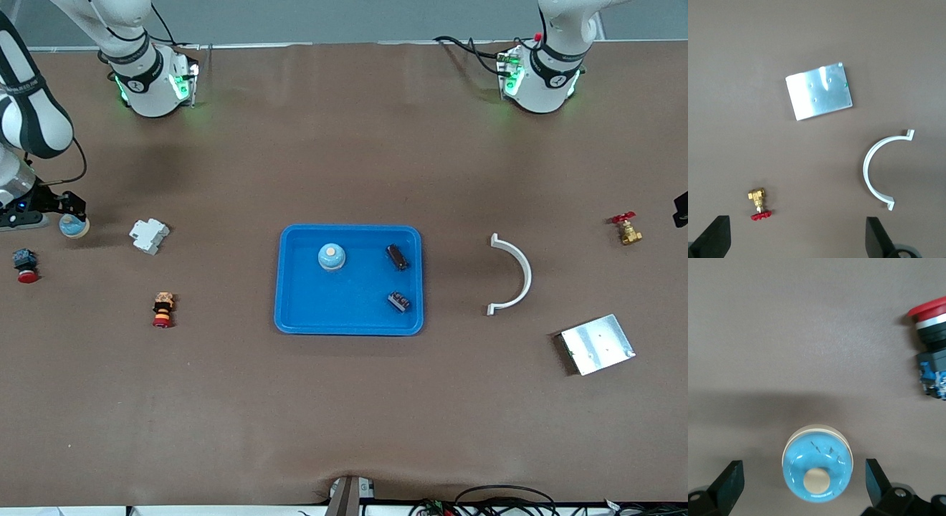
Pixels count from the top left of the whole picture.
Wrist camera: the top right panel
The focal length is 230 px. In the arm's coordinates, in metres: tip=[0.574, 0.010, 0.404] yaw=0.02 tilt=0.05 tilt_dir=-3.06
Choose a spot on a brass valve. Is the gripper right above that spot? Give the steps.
Brass valve: at (758, 204)
Going straight down, the gripper lands at: (817, 152)
Error right in the picture ≈ -0.149 m
Error up in the picture ≈ -0.126 m
Picture right, in the arm's axes = (cos(yaw), sin(yaw)) = (cos(0.02), sin(0.02)) = (1.000, 0.020)
Picture up, in the arm's axes = (-sin(yaw), cos(yaw)) = (-0.020, 1.000)
Move = error right · picture right + error up · picture up = -0.149 · (1.000, 0.020) + (-0.126) · (-0.020, 1.000) = (-0.146, -0.129) m
Goal = tip + move = (0.574, 0.010) + (-0.146, -0.129) = (0.428, -0.119) m
Distance to move = √((-0.146)² + (-0.129)²) = 0.195 m
Lined up (within 0.02 m)? 0.195 ≥ 0.02, so no
